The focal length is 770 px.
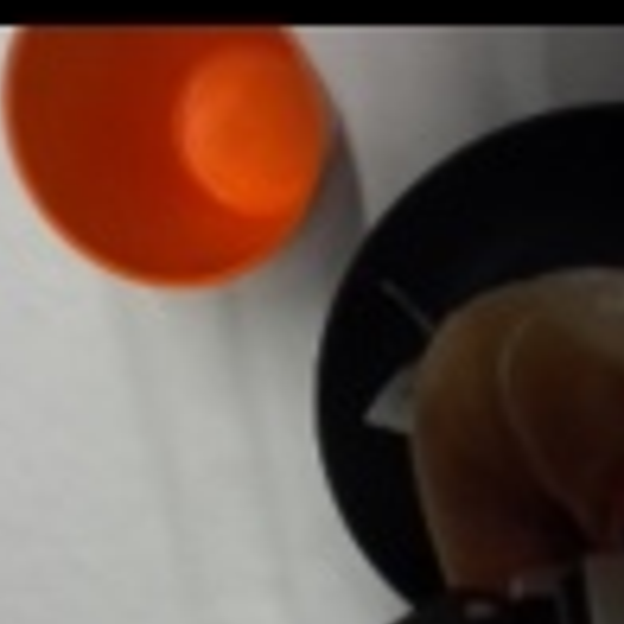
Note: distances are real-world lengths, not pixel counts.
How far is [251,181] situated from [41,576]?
0.187m

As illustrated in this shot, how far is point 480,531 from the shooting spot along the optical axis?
5.28 inches

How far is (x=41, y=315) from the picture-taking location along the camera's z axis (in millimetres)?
316

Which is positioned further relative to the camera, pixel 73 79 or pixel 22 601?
pixel 22 601

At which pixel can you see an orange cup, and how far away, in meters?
[168, 143], 0.284 meters

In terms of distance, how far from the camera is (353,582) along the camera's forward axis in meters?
0.307

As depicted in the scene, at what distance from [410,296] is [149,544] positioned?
16.0cm

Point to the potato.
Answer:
(569, 417)

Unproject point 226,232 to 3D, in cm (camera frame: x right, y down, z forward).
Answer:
(-2.6, -2.5, 27.0)

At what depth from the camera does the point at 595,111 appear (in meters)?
0.199

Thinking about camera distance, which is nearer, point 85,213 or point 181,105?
point 85,213

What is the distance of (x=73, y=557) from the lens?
0.332 m

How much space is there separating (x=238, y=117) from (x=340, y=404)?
0.362 ft

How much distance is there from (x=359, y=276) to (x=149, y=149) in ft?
0.291

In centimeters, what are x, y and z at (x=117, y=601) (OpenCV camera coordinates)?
(-8.1, 12.2, 33.2)

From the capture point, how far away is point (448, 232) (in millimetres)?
239

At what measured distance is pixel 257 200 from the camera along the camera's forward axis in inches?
11.33

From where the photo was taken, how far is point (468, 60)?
0.266 m

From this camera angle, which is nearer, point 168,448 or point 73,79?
point 73,79
